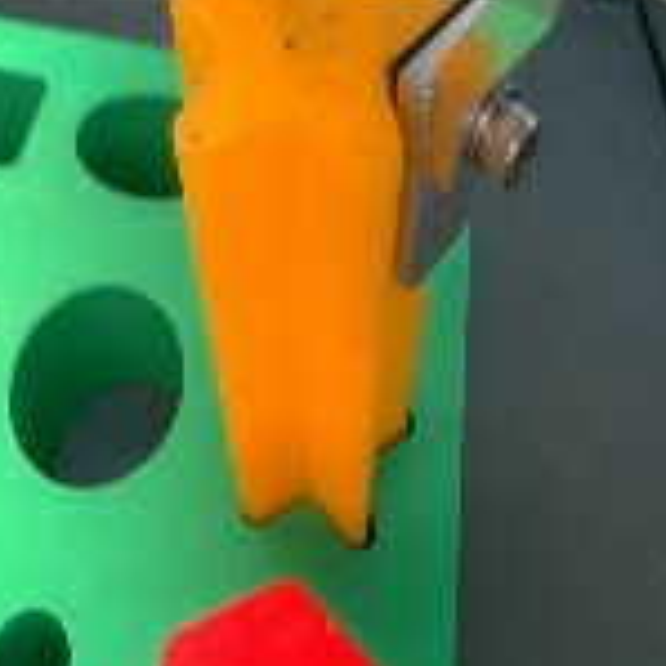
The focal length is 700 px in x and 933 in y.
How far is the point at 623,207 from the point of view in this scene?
12.24 inches

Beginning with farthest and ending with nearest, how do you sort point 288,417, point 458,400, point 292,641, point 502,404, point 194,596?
point 502,404
point 458,400
point 194,596
point 288,417
point 292,641

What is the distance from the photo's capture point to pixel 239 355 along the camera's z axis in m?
0.143

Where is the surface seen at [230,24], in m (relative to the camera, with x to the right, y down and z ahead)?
(-0.019, -0.042, 0.124)

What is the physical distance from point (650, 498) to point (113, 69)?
23.3cm

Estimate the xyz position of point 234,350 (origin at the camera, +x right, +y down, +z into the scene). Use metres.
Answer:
(-0.020, 0.003, 0.142)

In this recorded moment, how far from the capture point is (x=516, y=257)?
0.976 ft

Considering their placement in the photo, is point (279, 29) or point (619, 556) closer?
point (279, 29)

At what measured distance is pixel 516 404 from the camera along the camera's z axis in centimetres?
27.0

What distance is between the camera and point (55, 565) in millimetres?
187

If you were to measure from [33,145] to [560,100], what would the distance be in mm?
238

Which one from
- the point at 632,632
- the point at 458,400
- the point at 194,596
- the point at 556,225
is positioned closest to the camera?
the point at 194,596

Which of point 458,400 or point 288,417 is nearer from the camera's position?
point 288,417

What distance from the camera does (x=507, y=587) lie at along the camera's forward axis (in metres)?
0.242

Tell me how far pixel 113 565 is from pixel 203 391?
45 mm

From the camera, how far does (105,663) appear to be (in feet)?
0.584

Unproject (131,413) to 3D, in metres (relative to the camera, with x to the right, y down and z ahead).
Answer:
(-0.074, 0.022, 0.255)

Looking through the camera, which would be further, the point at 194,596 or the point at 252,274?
the point at 194,596

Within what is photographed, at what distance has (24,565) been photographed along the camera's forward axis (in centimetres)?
18.6

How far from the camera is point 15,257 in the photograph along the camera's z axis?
22.5 cm

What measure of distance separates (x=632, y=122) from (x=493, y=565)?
183 millimetres

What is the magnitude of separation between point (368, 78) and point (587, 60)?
0.270 m
